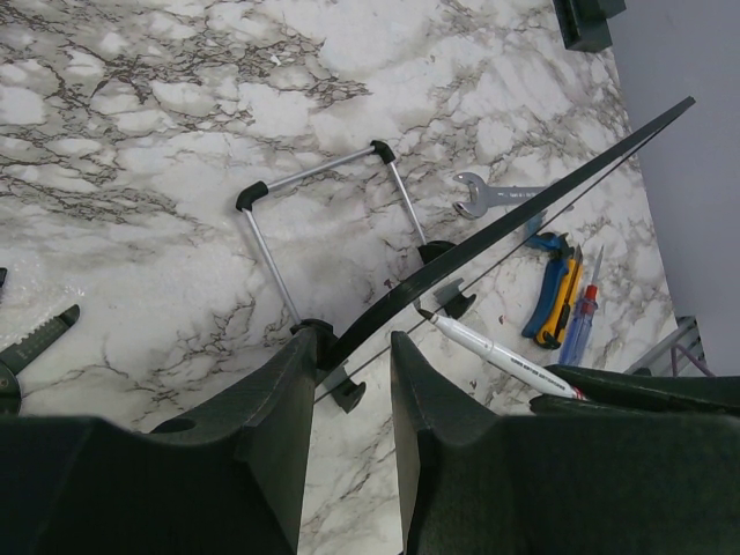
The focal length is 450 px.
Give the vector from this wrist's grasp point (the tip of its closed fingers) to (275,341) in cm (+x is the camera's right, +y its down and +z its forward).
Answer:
(-6.1, 2.2, 16.6)

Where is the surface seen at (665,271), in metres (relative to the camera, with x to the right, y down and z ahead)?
(0.500, -0.021, 0.770)

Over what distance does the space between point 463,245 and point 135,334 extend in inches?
8.43

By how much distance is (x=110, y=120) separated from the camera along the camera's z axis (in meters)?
0.27

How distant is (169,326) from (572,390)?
22.6 centimetres

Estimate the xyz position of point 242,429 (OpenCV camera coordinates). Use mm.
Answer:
(-21, 23, 72)

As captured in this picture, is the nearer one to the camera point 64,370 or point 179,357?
point 64,370

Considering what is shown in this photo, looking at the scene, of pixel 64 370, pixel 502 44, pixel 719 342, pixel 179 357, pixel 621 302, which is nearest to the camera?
pixel 64 370

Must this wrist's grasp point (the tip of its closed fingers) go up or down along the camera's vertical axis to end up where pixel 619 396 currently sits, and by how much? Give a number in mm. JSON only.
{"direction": "down", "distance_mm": 31}

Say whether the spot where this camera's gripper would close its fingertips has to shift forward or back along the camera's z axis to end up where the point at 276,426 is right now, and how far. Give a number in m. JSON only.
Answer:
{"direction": "back", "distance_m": 0.057}

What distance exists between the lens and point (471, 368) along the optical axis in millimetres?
432

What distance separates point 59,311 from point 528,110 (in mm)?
529

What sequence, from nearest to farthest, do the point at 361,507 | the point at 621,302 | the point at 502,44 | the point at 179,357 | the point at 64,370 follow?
1. the point at 64,370
2. the point at 179,357
3. the point at 361,507
4. the point at 502,44
5. the point at 621,302

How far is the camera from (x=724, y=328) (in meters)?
0.74

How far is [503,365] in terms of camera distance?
194 mm

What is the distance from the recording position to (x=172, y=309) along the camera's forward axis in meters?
0.28

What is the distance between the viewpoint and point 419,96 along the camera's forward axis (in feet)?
1.43

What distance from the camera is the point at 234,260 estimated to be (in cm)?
30.4

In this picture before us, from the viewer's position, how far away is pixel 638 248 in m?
0.70

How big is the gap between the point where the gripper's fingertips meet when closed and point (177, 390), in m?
0.17

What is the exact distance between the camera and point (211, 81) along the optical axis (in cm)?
31.0

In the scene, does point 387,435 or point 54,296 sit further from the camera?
point 387,435

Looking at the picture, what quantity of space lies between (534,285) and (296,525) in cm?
45.2

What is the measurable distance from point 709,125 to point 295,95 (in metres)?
0.68

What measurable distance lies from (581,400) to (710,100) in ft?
2.36

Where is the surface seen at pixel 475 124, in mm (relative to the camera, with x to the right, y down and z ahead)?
(109, -170, 485)

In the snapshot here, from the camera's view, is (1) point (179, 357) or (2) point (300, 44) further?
(2) point (300, 44)
